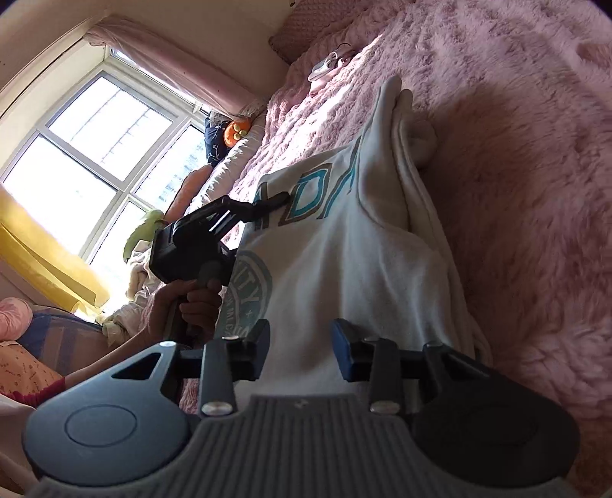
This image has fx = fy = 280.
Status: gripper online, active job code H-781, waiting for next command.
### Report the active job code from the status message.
H-781

### From where this photo was taken, how far away is the bedspread located at column 535, row 172? No need to be exact.
11 cm

### What's the depth of pixel column 272, row 364 in this frame? No need to be exact.
18 cm

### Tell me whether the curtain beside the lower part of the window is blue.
No, that curtain is yellow.

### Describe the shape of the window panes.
The window panes are rectangular.

### In three-dimensional space, how far apart are the bedspread located at column 535, row 172 and pixel column 441, row 50? No need to be exact.
31 cm

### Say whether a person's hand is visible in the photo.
Yes, a hand is visible on the left, holding a black device.

